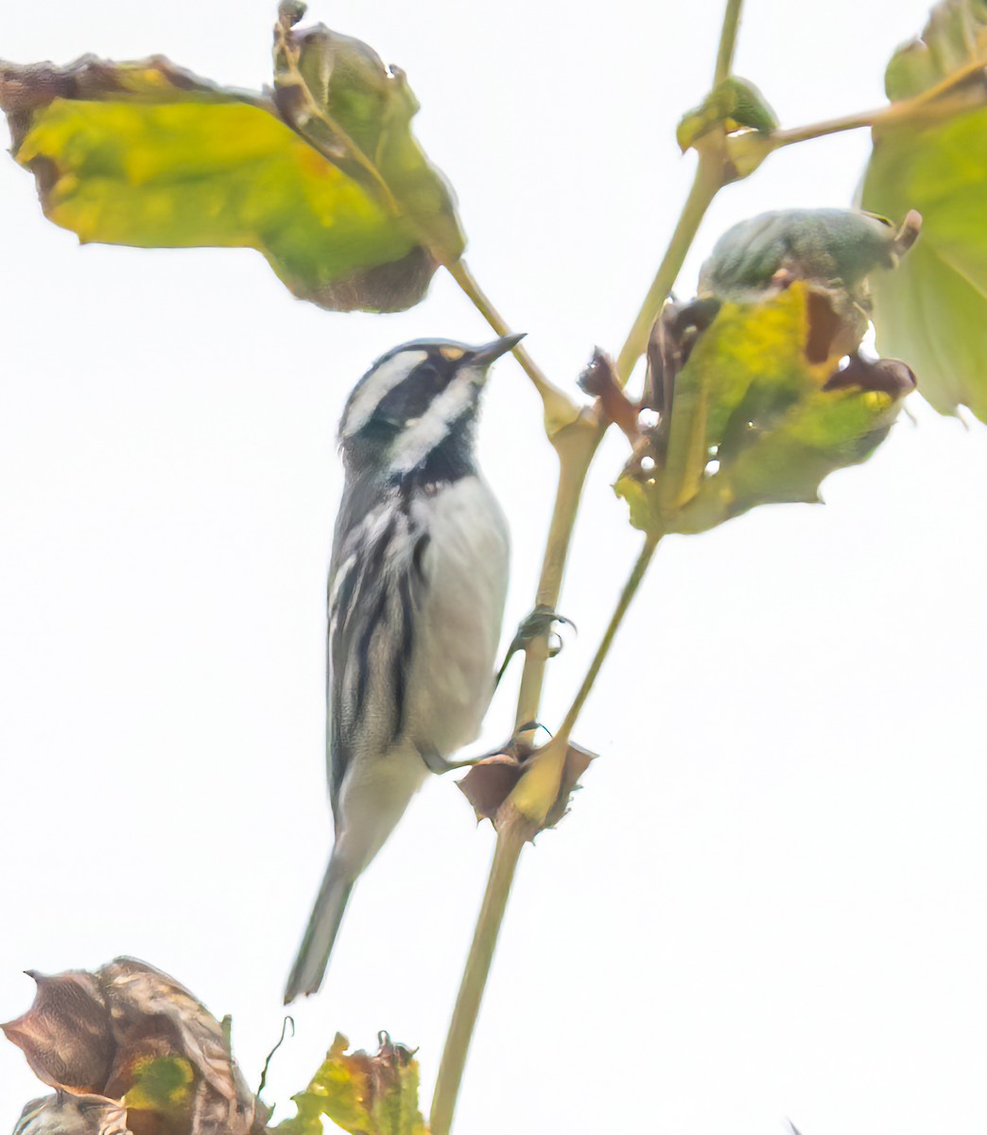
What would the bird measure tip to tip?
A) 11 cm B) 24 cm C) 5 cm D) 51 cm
A)
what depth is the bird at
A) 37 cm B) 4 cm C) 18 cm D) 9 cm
A)
